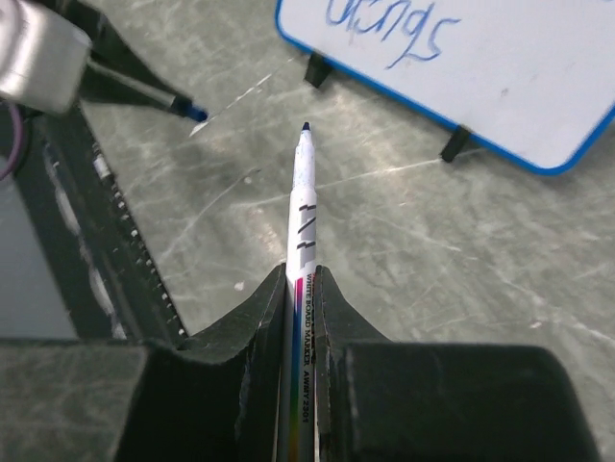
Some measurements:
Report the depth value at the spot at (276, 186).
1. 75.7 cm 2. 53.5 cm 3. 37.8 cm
3
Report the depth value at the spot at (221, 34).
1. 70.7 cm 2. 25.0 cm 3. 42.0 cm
3
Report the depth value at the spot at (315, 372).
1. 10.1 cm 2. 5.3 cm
1
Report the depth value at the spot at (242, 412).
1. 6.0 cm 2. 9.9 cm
1
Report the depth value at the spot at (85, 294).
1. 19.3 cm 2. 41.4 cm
2
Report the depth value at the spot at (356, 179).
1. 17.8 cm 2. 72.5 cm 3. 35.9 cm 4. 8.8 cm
3
